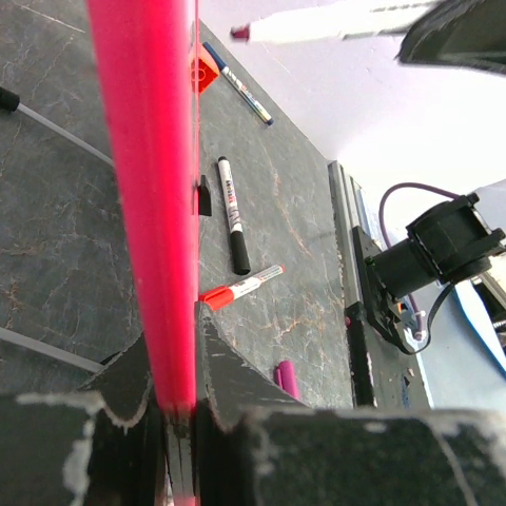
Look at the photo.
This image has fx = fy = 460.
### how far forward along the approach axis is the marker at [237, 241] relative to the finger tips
Around 16.8 cm forward.

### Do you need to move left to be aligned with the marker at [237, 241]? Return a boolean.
false

